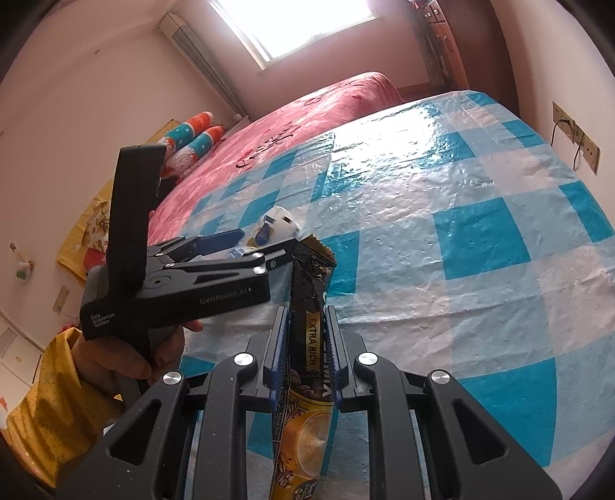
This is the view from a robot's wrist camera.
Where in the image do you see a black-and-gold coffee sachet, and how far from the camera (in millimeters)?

(311, 346), 107 mm

